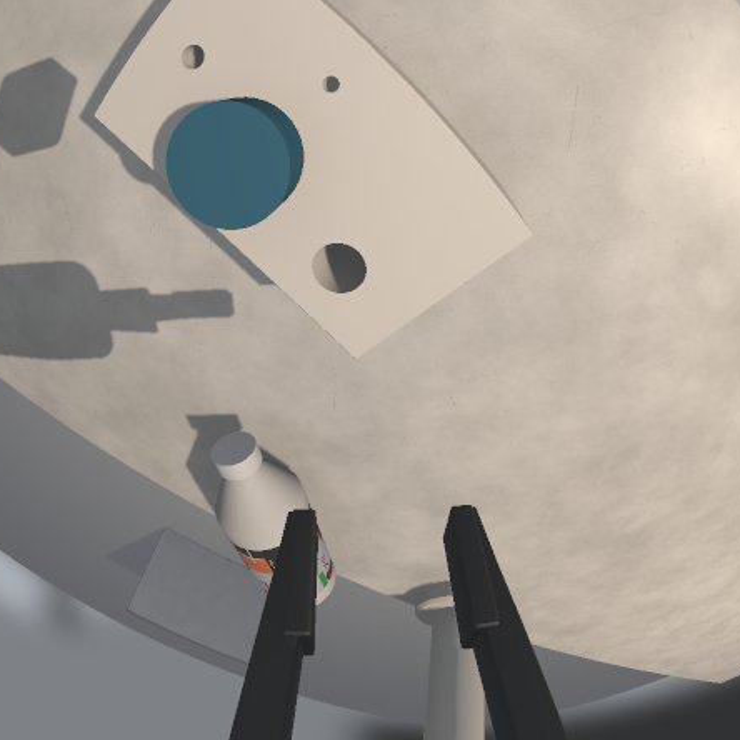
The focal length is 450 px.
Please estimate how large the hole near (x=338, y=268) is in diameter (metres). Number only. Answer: 0.018
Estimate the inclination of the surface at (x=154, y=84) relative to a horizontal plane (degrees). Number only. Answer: 0
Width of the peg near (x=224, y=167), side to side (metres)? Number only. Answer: 0.039
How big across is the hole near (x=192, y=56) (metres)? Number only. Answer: 0.008
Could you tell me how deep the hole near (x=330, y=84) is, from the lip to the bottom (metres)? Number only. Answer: 0.006
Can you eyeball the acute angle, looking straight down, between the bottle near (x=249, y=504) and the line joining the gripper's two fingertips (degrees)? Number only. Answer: 80
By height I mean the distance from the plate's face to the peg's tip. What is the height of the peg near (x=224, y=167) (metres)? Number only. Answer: 0.015
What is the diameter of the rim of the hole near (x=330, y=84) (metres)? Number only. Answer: 0.005
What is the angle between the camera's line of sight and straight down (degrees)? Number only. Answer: 37
